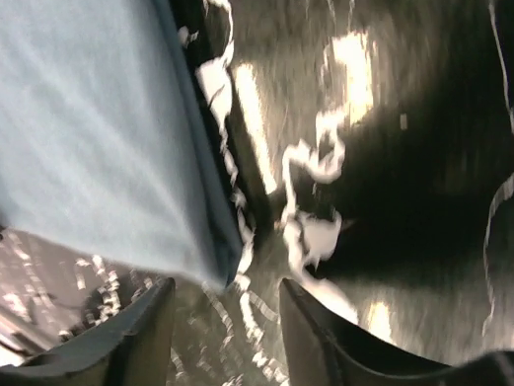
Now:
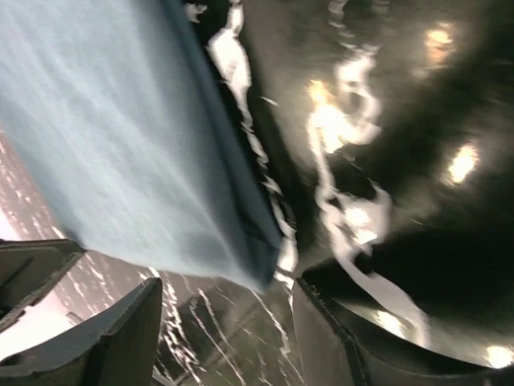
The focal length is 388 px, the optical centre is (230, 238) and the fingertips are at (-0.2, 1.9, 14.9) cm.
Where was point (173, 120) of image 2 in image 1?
[161, 136]
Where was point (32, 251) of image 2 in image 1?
out of view
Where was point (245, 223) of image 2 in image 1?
[213, 230]
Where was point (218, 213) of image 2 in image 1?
[193, 221]
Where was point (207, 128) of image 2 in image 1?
[191, 146]
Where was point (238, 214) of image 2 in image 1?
[208, 222]
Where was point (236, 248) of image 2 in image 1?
[204, 251]
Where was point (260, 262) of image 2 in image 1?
[223, 265]
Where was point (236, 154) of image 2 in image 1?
[211, 169]
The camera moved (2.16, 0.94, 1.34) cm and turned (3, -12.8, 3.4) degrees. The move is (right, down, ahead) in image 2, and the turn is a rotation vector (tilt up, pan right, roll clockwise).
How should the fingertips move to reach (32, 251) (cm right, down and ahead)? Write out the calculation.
Same point in image 1: out of view, so can't triangulate
Depth ≈ 30.0 cm
Right of the camera ≈ -15.5 cm
Down from the camera ≈ 1.0 cm
Offset = (right, down, depth) − fingertips = (-15.5, 1.0, 30.0) − (-0.2, 1.9, 14.9) = (-15.3, -0.9, 15.1) cm
Between the fingers? no
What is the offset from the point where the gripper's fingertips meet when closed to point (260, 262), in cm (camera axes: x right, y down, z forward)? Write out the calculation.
Same point in image 1: (223, 265)
Lens distortion: small
Corrected for the turn = (223, 265) rotated by (-3, 12.8, -3.4) degrees = (313, 284)
Shift in x = 313 − 260 = 53 px
Pixels from centre = 313 − 230 = 83 px
Depth = (focal length × move right − pixels from centre × move ahead) / shift = (388 × 2.16 − 83 × 1.34) / 53 = (838.08 − 111.22) / 53 = 726.86 / 53 = 13.7 cm
Right of the camera = (x − centre x) × depth / focal length = (260 − 230) × 13.7 / 388 = 1.1 cm
Down from the camera = (y − centre y) × depth / focal length = (262 − 238) × 13.7 / 388 = 0.8 cm
Offset = (right, down, depth) − fingertips = (1.1, 0.8, 13.7) − (-0.2, 1.9, 14.9) = (1.3, -1.1, -1.2) cm
Between the fingers? maybe
